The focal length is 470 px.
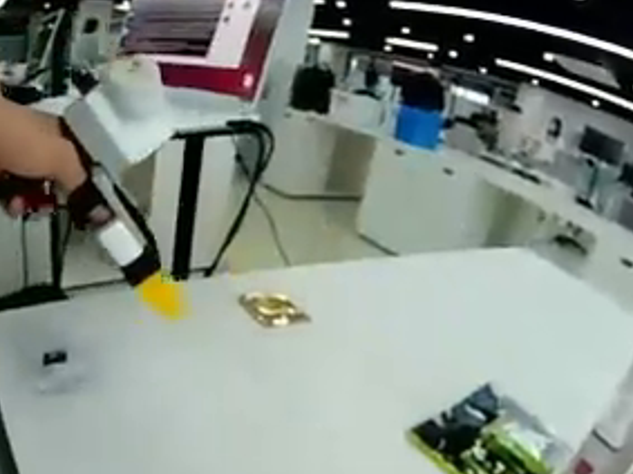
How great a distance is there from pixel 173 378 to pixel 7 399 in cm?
14.0

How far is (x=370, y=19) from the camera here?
547.4 cm

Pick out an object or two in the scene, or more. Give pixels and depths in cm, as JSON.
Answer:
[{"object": "flat green-and-black packet", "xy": [488, 446], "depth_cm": 37.1}, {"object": "white table", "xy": [274, 468], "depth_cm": 29.8}]

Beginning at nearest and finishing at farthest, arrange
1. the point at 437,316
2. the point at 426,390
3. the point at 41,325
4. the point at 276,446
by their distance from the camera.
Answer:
the point at 276,446 → the point at 41,325 → the point at 426,390 → the point at 437,316

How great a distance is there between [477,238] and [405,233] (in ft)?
1.597

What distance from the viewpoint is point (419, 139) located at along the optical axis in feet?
10.594

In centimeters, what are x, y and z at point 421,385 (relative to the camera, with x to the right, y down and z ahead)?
(10.7, 14.2, 44.5)

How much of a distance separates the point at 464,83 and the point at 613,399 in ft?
19.647

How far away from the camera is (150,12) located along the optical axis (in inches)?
27.91

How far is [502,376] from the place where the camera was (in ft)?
1.635

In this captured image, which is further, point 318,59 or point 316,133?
point 318,59

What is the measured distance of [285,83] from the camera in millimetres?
4304

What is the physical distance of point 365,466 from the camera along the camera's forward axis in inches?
12.63

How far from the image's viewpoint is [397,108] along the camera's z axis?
10.739 ft

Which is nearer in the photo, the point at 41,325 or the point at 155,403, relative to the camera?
the point at 155,403

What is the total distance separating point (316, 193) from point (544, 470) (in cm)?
393.0

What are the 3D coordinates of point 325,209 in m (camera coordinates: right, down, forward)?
(0.078, -0.241, 4.039)

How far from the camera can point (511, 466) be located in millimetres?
350
